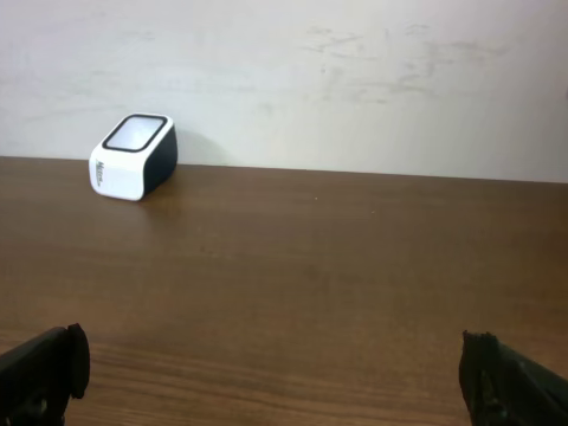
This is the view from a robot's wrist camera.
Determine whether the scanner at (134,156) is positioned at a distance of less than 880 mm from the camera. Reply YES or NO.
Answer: YES.
